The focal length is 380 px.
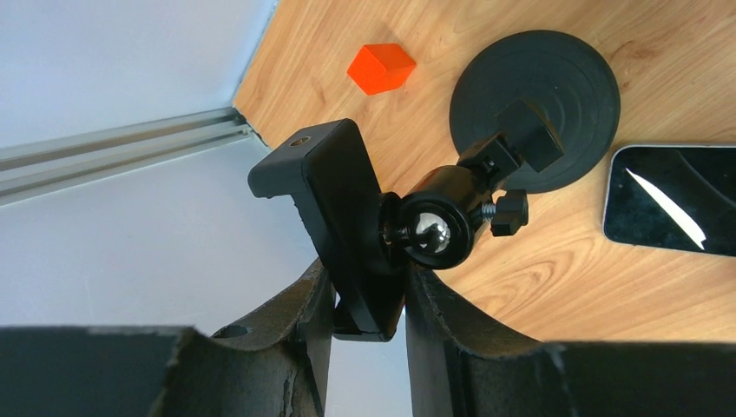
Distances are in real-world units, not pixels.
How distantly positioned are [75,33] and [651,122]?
0.384 meters

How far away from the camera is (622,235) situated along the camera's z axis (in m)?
0.260

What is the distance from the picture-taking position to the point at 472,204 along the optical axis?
0.133 metres

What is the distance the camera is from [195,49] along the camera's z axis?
13.39 inches

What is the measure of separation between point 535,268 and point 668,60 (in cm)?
17.1

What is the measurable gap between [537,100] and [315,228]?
20.1 cm

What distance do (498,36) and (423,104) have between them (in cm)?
7.5

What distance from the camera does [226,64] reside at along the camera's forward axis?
386 mm

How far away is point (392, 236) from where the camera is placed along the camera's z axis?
0.427 feet

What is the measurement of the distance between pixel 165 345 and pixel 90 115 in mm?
373

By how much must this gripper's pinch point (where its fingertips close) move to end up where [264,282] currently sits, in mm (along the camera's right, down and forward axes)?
(-111, 54, 233)

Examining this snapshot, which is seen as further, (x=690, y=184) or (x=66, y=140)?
(x=66, y=140)

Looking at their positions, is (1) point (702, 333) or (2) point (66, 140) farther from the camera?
(2) point (66, 140)

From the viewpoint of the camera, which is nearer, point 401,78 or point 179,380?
point 179,380

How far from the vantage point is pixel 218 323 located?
0.335 m

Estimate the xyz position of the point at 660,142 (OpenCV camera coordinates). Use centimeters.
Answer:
(18.2, -4.5, 23.7)

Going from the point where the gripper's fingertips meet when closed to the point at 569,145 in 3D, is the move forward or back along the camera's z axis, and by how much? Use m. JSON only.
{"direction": "forward", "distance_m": 0.101}

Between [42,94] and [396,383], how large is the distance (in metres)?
0.403

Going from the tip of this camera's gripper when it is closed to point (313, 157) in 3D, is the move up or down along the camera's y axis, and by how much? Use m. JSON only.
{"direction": "up", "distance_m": 0.033}

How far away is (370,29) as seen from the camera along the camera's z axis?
308mm

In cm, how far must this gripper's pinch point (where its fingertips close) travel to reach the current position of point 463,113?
17.4

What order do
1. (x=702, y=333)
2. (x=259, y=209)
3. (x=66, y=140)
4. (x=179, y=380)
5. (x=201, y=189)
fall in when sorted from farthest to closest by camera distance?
(x=259, y=209) → (x=201, y=189) → (x=66, y=140) → (x=702, y=333) → (x=179, y=380)

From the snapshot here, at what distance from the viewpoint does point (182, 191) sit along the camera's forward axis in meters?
0.384

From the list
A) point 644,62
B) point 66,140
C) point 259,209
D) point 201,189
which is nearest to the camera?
point 644,62

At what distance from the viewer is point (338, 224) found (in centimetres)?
11.5

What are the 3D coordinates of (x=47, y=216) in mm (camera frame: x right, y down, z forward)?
(-266, 4, 302)

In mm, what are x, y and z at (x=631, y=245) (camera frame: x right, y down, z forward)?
(185, 24, 268)
